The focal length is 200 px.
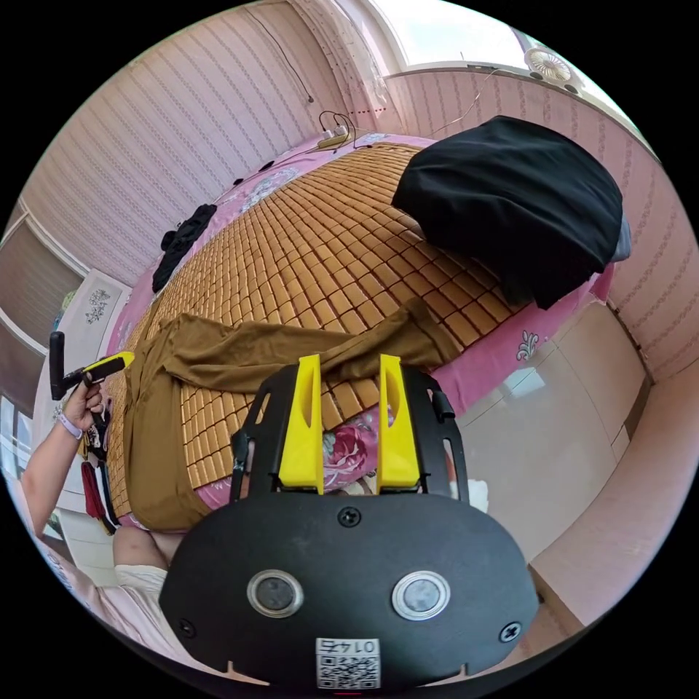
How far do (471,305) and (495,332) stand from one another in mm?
39

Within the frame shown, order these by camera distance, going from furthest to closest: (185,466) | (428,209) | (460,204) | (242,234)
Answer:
(242,234) → (185,466) → (428,209) → (460,204)

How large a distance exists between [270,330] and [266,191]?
735 mm

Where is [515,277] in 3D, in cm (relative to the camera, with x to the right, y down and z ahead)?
(15.6, -7.4, 14.7)

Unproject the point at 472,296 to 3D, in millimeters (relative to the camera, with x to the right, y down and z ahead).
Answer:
(135, -64, 195)

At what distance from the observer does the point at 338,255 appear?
292 millimetres

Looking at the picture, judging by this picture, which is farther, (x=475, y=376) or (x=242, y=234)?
(x=242, y=234)

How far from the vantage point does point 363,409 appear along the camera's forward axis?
0.194 meters

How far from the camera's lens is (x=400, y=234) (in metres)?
0.268

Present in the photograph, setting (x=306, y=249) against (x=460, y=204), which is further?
(x=306, y=249)

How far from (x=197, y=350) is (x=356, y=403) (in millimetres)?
329

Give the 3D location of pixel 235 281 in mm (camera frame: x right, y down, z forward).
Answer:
(-245, -157, 377)

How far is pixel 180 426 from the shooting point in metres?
0.274

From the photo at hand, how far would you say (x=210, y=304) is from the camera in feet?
1.239

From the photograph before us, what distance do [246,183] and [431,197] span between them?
1.310 m

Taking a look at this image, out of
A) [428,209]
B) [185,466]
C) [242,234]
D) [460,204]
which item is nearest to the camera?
[460,204]

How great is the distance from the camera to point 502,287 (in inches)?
7.06

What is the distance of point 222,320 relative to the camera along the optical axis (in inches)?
13.08

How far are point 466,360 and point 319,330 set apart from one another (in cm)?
16.9

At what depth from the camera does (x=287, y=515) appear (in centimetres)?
4.3

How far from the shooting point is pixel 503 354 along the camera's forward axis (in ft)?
0.601

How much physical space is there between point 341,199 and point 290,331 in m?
0.338
